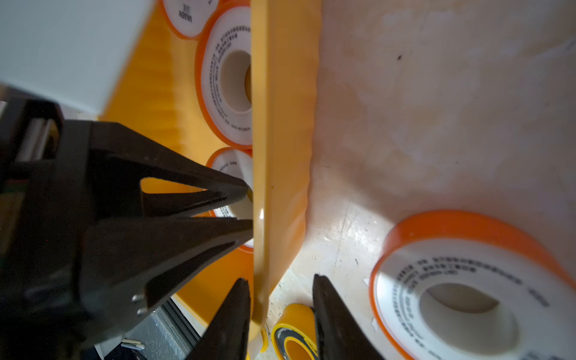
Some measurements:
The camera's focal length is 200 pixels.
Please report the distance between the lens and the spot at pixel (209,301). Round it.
roughly 0.14 meters

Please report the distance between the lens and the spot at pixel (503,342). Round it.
roughly 0.08 meters

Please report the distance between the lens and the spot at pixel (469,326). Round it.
roughly 0.09 meters

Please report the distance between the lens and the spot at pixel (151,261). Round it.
roughly 0.08 meters

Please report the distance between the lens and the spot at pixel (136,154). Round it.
roughly 0.10 meters

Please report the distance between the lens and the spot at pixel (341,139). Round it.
roughly 0.12 meters

